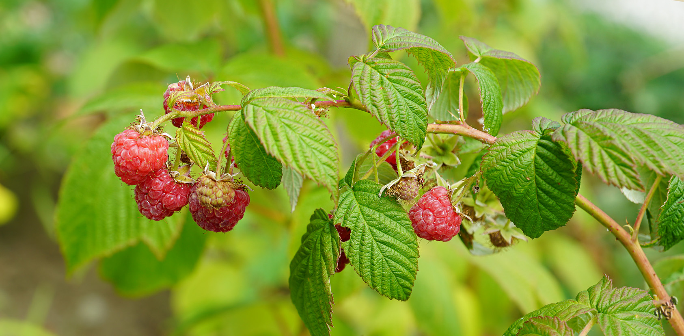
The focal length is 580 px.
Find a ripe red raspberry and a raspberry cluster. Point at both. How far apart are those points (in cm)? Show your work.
Ripe red raspberry: at (220, 213), depth ≈ 18.6 cm
Raspberry cluster: at (176, 185), depth ≈ 19.3 cm
Offset in the image plane ≈ 1.8 cm
Depth offset = 19.3 − 18.6 = 0.7 cm
Straight-line distance = √(offset in the image plane² + depth offset²) = √(1.8² + 0.7²) = 1.9 cm
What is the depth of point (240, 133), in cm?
18.2
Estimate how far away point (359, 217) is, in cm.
18.8
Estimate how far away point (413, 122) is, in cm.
18.6
